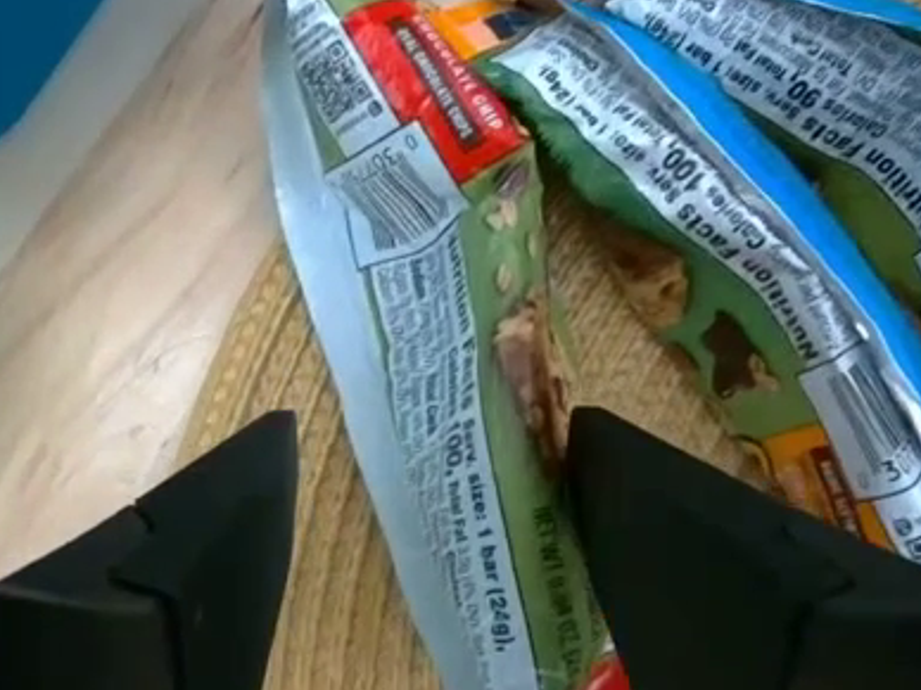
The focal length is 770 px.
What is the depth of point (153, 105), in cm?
15.0
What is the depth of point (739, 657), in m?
0.07
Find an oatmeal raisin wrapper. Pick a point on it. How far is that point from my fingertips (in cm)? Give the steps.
Where the fingertips would meet: at (440, 449), depth ≈ 11.0 cm
Oatmeal raisin wrapper: at (407, 188), depth ≈ 12.0 cm
Forward = object depth − fingertip depth = 12.0 − 11.0 = 1.0 cm
Right of the fingertips ≈ -0.4 cm
Down from the fingertips ≈ -3.9 cm
Total distance = √(forward² + right² + down²) = √(1.0² + (-0.4)² + (-3.9)²) = 4.0 cm
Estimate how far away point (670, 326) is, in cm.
13.3
